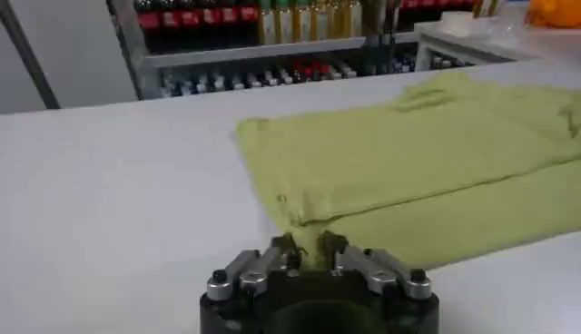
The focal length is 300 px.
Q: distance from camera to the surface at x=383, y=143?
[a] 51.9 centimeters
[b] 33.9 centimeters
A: [b] 33.9 centimeters
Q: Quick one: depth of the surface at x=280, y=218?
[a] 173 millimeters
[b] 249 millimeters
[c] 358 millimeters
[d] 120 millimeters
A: [b] 249 millimeters
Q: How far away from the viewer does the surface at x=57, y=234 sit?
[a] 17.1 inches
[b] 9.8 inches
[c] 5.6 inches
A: [b] 9.8 inches
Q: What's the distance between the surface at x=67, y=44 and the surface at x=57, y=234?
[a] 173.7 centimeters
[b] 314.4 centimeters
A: [a] 173.7 centimeters
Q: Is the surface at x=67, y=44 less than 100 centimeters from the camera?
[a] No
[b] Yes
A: [a] No
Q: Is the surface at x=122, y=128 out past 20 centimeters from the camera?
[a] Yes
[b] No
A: [a] Yes
